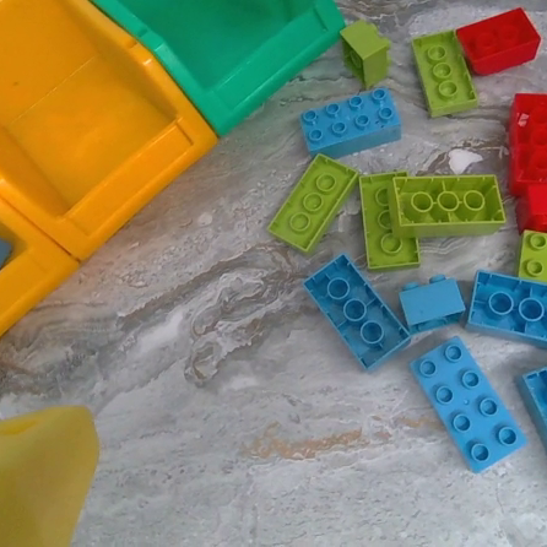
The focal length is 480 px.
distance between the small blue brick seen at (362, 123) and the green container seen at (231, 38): 15 cm
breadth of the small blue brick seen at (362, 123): 4 cm
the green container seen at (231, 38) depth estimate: 39 cm
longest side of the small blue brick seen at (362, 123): 6 cm
